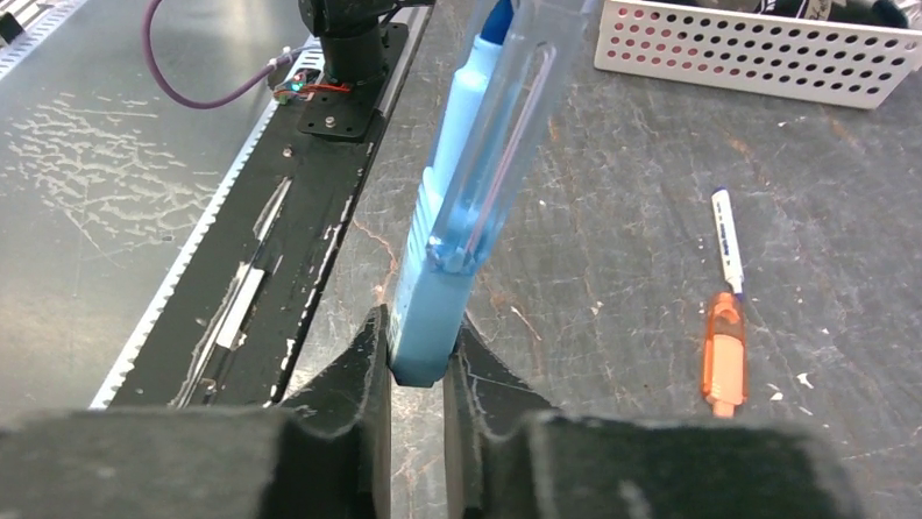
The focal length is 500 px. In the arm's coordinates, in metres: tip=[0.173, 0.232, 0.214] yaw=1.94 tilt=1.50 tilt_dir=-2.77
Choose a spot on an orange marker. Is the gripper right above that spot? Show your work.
Orange marker: pixel (724, 360)
Going straight down, the gripper lands at: (431, 471)
Offset right in the picture ≈ 0.200 m
Offset up in the picture ≈ 0.064 m
Picture right, in the arm's axes = (cos(yaw), sin(yaw)) = (cos(1.94), sin(1.94)) = (-0.361, 0.933)
Picture up, in the arm's axes = (-sin(yaw), cos(yaw)) = (-0.933, -0.361)
Move = offset right × picture right + offset up × picture up = 0.200 × (-0.361, 0.933) + 0.064 × (-0.933, -0.361) = (-0.132, 0.163) m
New position = tip + move = (0.173, 0.232) + (-0.132, 0.163) = (0.041, 0.395) m
Distance to move = √((-0.132)² + 0.163²) = 0.210 m
Lined up (within 0.02 m)? 0.210 ≥ 0.02, so no
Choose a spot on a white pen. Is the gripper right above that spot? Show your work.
White pen: pixel (721, 197)
Going straight down, the gripper lands at: (431, 471)
Offset right in the picture ≈ 0.248 m
Offset up in the picture ≈ 0.213 m
Picture right, in the arm's axes = (cos(yaw), sin(yaw)) = (cos(1.94), sin(1.94)) = (-0.361, 0.933)
Picture up, in the arm's axes = (-sin(yaw), cos(yaw)) = (-0.933, -0.361)
Move = offset right × picture right + offset up × picture up = 0.248 × (-0.361, 0.933) + 0.213 × (-0.933, -0.361) = (-0.288, 0.154) m
New position = tip + move = (0.173, 0.232) + (-0.288, 0.154) = (-0.115, 0.386) m
Distance to move = √((-0.288)² + 0.154²) = 0.327 m
Lined up (within 0.02 m)? 0.327 ≥ 0.02, so no
